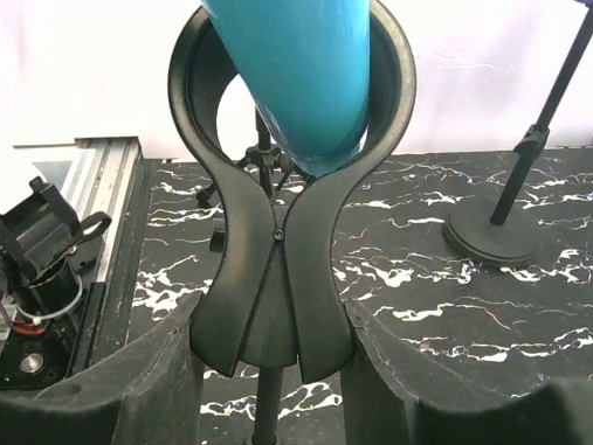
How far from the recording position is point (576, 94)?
726 mm

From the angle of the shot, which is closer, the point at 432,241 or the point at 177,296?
the point at 177,296

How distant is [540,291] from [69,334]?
50.4cm

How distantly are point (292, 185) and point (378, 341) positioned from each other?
538 millimetres

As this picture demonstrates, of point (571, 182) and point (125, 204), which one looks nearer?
point (125, 204)

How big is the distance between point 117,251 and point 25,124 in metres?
0.285

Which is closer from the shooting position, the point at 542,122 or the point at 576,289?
the point at 542,122

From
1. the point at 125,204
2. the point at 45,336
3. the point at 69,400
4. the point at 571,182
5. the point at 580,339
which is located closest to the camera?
the point at 69,400

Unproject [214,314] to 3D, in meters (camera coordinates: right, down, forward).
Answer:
(-0.020, 0.023, 0.112)

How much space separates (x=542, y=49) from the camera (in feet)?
2.195

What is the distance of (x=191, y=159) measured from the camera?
2.296ft

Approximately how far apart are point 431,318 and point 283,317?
0.402m

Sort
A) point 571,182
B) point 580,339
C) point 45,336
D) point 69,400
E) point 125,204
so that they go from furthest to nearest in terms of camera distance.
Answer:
1. point 571,182
2. point 125,204
3. point 580,339
4. point 45,336
5. point 69,400

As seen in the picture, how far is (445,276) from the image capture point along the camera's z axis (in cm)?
52.4

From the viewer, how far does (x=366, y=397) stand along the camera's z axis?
0.101 metres

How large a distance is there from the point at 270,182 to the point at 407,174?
220 millimetres

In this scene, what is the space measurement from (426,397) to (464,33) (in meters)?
0.669

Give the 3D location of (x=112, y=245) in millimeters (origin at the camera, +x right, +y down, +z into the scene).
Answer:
(-223, 28, 547)

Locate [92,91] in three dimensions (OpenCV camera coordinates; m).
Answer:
(-0.288, -0.185, 0.644)

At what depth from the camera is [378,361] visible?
9.2 cm

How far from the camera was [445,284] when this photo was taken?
515 millimetres

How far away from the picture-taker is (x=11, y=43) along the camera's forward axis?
588 millimetres

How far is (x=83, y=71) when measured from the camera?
24.54 inches
